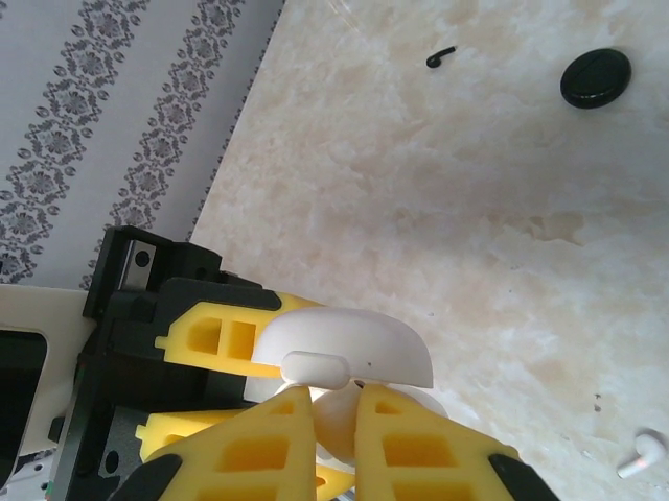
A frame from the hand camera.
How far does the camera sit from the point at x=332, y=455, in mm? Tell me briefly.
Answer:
The camera is separated from the point at x=332, y=455 by 92 mm.
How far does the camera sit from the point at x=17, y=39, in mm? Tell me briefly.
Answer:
The camera is separated from the point at x=17, y=39 by 508 mm.
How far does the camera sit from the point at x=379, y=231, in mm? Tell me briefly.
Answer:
The camera is separated from the point at x=379, y=231 by 438 mm.
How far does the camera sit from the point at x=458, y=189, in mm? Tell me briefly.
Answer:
The camera is separated from the point at x=458, y=189 by 395 mm.
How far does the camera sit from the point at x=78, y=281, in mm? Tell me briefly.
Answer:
The camera is separated from the point at x=78, y=281 by 621 mm.
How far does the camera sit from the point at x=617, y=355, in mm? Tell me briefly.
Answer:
The camera is separated from the point at x=617, y=355 by 284 mm.
